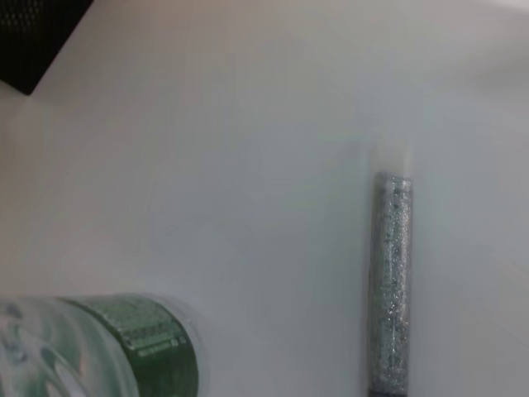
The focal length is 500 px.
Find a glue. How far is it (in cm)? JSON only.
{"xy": [390, 282], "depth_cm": 19.5}
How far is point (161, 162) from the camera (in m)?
0.218
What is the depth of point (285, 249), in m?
0.203
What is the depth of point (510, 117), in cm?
20.0
